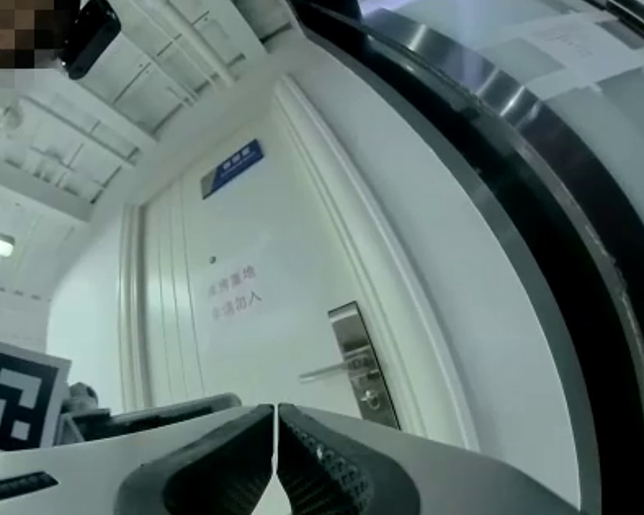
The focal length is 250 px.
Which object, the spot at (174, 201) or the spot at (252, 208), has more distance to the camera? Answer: the spot at (174, 201)
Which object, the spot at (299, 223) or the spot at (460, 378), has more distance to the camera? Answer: the spot at (299, 223)
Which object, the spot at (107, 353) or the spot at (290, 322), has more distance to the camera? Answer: the spot at (107, 353)
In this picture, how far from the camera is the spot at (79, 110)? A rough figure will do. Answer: 36 inches
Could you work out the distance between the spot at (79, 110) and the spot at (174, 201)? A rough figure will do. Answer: 39 inches
